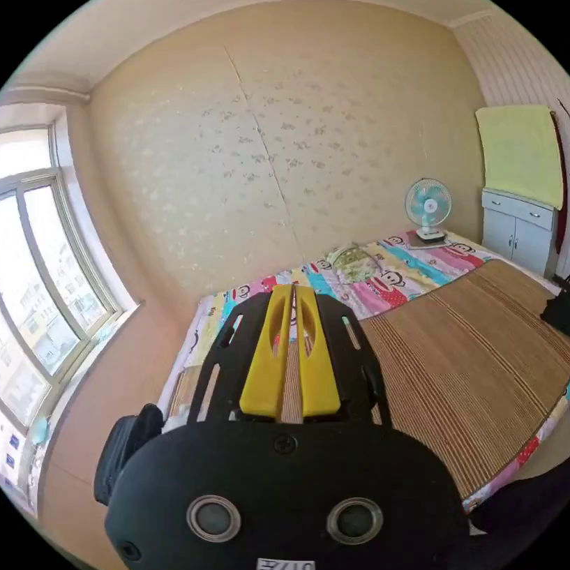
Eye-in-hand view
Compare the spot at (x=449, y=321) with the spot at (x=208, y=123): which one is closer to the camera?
the spot at (x=449, y=321)

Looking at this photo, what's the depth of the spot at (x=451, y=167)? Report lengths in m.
~1.46m

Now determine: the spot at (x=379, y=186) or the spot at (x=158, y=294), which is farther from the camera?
the spot at (x=158, y=294)

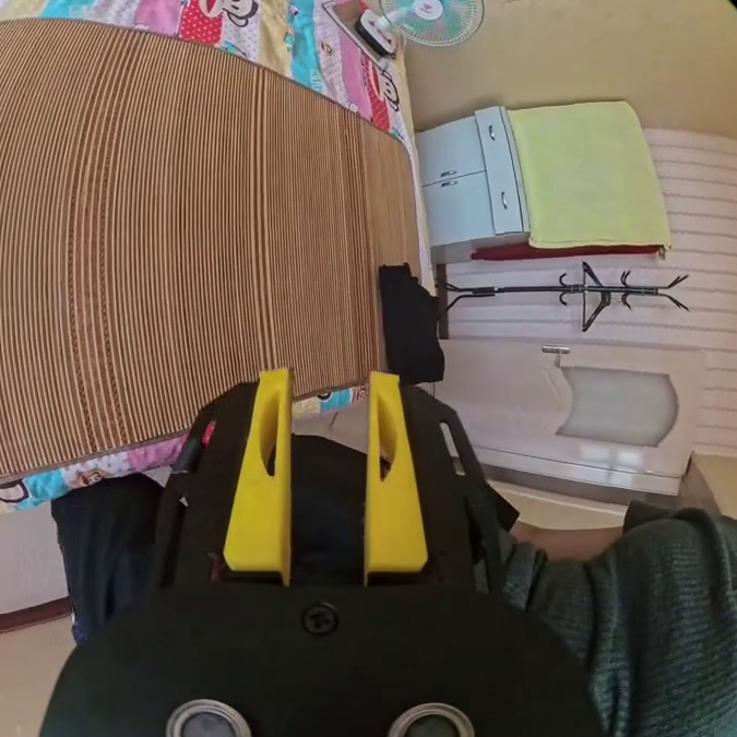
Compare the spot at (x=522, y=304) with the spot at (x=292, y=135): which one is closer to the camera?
the spot at (x=292, y=135)

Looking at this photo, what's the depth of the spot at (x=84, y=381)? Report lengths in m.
~0.37m

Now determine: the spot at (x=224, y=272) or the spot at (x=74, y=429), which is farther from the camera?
the spot at (x=224, y=272)

